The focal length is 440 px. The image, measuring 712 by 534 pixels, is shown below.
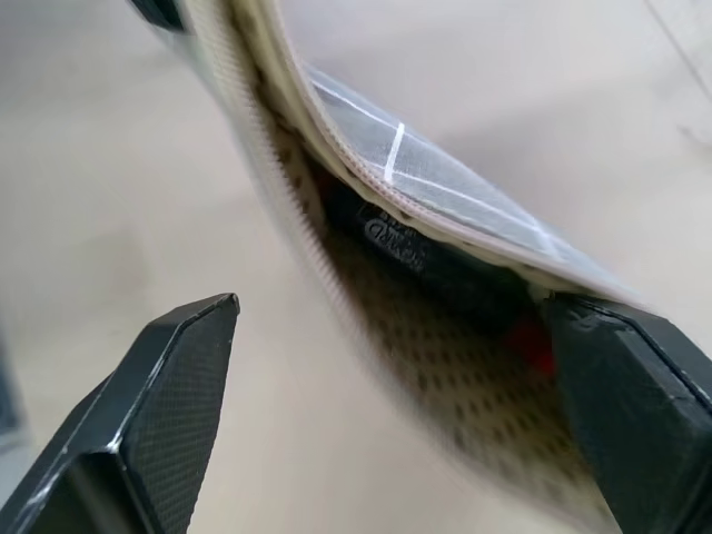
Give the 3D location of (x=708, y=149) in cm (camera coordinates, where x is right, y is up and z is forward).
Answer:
(19.8, 6.5, 24.0)

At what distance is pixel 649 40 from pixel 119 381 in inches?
12.61

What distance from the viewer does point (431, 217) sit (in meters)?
0.086

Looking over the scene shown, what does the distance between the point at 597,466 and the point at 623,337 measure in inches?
0.95

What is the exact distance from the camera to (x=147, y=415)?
60 millimetres

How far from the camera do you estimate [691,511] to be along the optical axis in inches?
2.36

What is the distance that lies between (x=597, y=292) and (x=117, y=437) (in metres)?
0.085

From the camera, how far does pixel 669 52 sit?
9.97 inches

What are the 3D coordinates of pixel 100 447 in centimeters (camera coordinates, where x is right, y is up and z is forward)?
(-3.1, -2.3, 5.5)

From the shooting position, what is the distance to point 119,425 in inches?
2.24

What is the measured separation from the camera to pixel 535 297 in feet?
0.340

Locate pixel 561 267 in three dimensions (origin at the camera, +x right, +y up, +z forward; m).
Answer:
(0.040, 0.000, 0.082)

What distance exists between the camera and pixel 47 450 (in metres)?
0.056

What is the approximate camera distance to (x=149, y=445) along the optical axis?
6.0 cm

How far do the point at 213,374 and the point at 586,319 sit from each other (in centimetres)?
7.1

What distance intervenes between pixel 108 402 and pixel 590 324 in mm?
79

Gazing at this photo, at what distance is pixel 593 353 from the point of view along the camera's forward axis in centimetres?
7.7

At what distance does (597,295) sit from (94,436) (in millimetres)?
88
